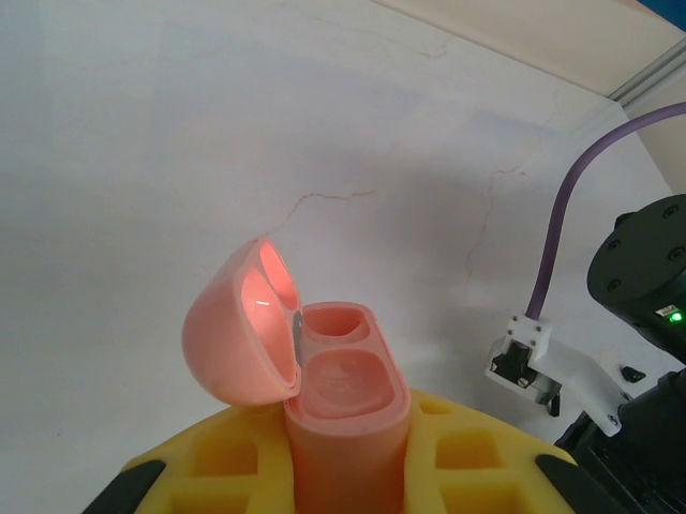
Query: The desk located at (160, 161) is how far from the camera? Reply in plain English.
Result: Measured from the camera, the desk located at (160, 161) is 268 millimetres away.
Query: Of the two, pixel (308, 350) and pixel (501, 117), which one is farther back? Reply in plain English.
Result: Of the two, pixel (308, 350) and pixel (501, 117), the farther is pixel (501, 117).
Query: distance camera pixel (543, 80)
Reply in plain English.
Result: Measured from the camera, pixel (543, 80) is 647 millimetres away.
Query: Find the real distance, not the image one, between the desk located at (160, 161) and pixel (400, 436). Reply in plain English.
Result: As the crow flies, the desk located at (160, 161) to pixel (400, 436) is 254 millimetres.
